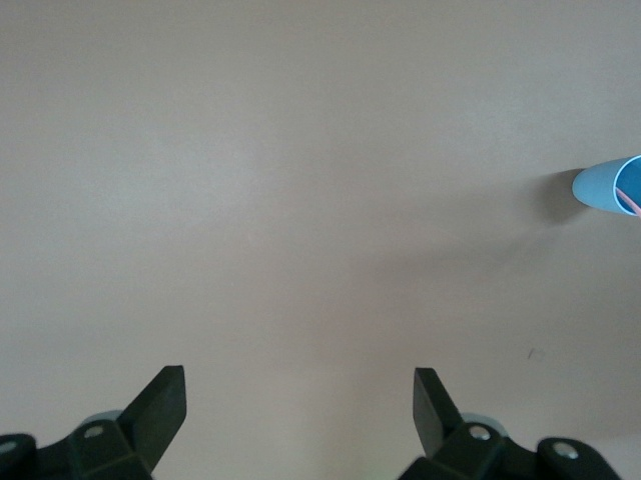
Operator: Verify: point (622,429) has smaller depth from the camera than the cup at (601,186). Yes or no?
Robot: no
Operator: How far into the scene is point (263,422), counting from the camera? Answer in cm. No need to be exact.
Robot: 66 cm
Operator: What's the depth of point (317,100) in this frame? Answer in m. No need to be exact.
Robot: 0.58 m
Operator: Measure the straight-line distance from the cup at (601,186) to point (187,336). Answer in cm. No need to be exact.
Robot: 65 cm
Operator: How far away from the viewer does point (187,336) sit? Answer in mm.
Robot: 634 mm
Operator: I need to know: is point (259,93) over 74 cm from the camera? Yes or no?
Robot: no
